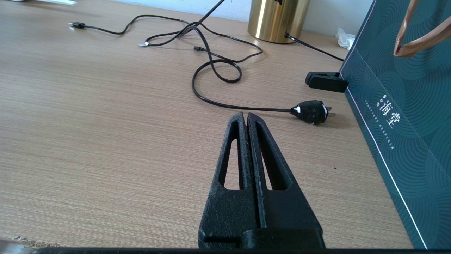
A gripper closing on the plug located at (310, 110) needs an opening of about 0.03 m.
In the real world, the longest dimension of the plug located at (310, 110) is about 0.05 m.
